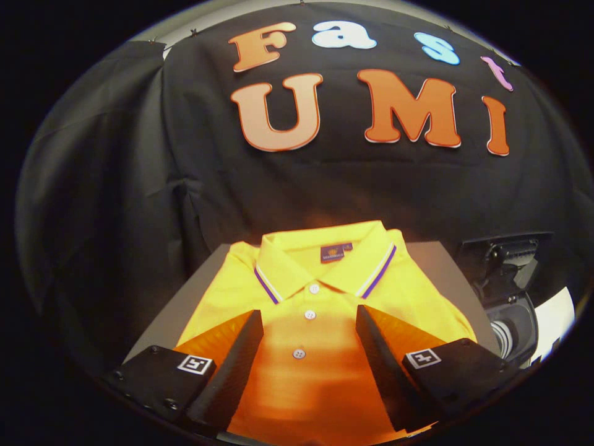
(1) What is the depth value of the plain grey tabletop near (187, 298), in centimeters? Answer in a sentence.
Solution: The plain grey tabletop near (187, 298) sits 23.8 cm from the camera.
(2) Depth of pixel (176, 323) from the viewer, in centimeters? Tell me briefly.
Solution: Looking through the camera, pixel (176, 323) is about 19.1 cm away.
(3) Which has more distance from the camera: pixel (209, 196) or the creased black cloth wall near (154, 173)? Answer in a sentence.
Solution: Comparing pixel (209, 196) and the creased black cloth wall near (154, 173), the more distant object is pixel (209, 196).
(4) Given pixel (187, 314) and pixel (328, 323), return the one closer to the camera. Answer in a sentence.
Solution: Comparing pixel (187, 314) with pixel (328, 323), the nearer to the camera is pixel (328, 323).
